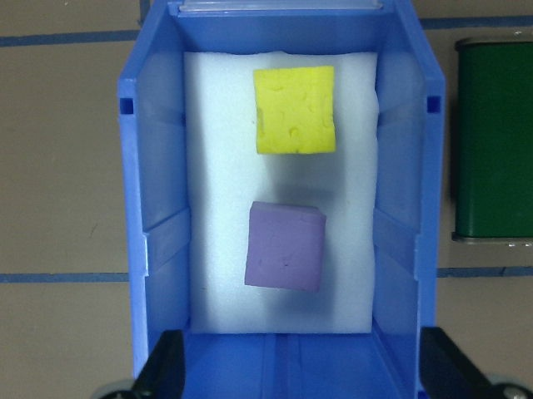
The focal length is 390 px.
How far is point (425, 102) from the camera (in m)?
0.239
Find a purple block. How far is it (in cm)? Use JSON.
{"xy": [286, 236], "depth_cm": 30.1}
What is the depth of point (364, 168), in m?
0.346
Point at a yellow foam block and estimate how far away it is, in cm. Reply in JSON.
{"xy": [293, 96], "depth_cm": 29.5}
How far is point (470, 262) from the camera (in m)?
0.387
